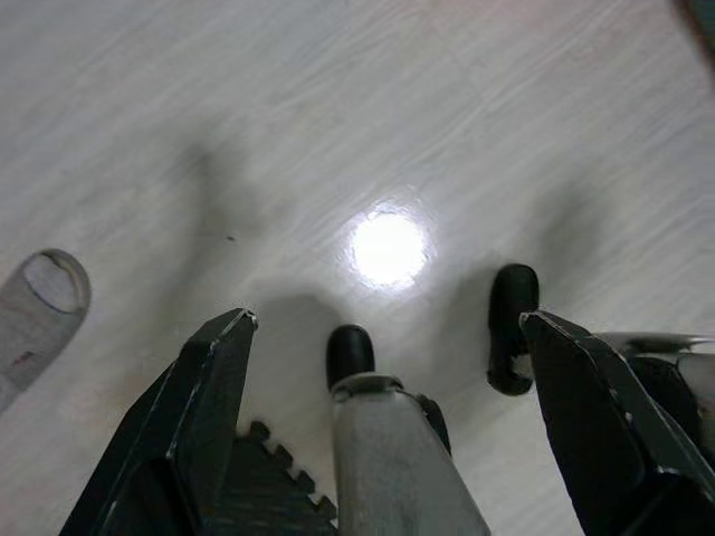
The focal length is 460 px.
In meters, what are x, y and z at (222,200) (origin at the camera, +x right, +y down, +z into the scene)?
(-0.189, -0.090, 0.623)

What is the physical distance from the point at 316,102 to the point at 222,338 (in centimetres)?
57.9

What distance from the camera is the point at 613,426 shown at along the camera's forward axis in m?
0.073

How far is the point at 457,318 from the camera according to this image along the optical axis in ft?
2.152

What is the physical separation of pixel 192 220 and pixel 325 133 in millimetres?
218

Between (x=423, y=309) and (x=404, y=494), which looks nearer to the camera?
(x=404, y=494)

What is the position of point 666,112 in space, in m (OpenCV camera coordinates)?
(0.440, -0.222, 0.650)

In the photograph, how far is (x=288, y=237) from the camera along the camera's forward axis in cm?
63.1

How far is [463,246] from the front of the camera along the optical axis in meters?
0.647

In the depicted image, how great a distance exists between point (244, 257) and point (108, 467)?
1.909 feet

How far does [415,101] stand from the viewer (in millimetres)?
624

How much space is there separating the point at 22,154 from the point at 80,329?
0.809ft

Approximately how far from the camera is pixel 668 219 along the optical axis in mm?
667

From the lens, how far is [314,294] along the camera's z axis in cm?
64.1

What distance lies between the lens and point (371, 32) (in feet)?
2.005

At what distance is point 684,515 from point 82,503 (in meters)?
0.084

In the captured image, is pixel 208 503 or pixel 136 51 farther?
pixel 136 51

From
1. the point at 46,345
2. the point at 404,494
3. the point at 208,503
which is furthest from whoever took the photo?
the point at 46,345

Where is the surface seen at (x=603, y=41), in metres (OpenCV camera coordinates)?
(0.340, -0.315, 0.632)

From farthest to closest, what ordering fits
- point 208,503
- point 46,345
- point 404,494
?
point 46,345 → point 404,494 → point 208,503

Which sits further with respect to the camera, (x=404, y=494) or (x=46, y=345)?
(x=46, y=345)

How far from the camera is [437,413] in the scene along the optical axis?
11.97 inches

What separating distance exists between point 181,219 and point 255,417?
0.299 m
